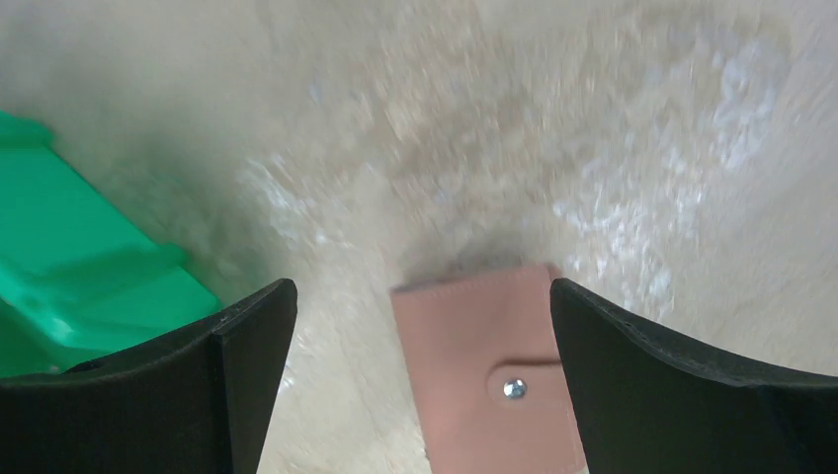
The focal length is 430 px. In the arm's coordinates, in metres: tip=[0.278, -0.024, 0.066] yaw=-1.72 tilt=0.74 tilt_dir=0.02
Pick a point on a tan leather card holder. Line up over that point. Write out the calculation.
Tan leather card holder: at (475, 325)
Where the gripper would land: (442, 256)
Error right in the image ≈ 0.017 m
Error up in the image ≈ -0.028 m
Image right, in the arm's axes = (cos(yaw), sin(yaw)) = (cos(-1.72), sin(-1.72)) = (-0.149, -0.989)
Image up, in the arm's axes = (-sin(yaw), cos(yaw)) = (0.989, -0.149)
Move = error right × image right + error up × image up = 0.017 × (-0.149, -0.989) + (-0.028) × (0.989, -0.149) = (-0.030, -0.013) m
Target = tip + move = (0.278, -0.024) + (-0.030, -0.013) = (0.248, -0.037) m
Distance to move = √((-0.030)² + (-0.013)²) = 0.033 m
Already lined up (within 0.02 m)? 0.033 ≥ 0.02, so no
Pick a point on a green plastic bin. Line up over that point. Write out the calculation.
Green plastic bin: at (100, 290)
Where the gripper would land: (442, 256)
Error right in the image ≈ -0.128 m
Error up in the image ≈ -0.006 m
Image right, in the arm's axes = (cos(yaw), sin(yaw)) = (cos(-1.72), sin(-1.72)) = (-0.149, -0.989)
Image up, in the arm's axes = (-sin(yaw), cos(yaw)) = (0.989, -0.149)
Move = error right × image right + error up × image up = -0.128 × (-0.149, -0.989) + (-0.006) × (0.989, -0.149) = (0.013, 0.127) m
Target = tip + move = (0.278, -0.024) + (0.013, 0.127) = (0.291, 0.103) m
Distance to move = √(0.013² + 0.127²) = 0.128 m
Already lined up (within 0.02 m)? 0.128 ≥ 0.02, so no
